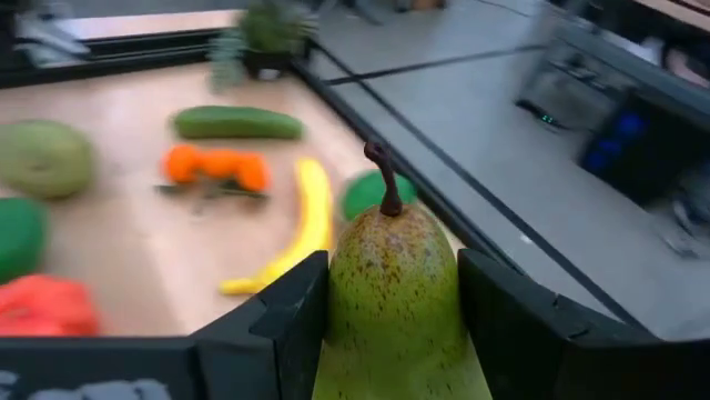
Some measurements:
Prompt: Is the cucumber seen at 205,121 to the right of the green fruit seen at 46,150 or to the left of it, in the image?
Response: right

Prompt: Is the 0.07 m finger gap wide enough to fit the cucumber?
Response: yes

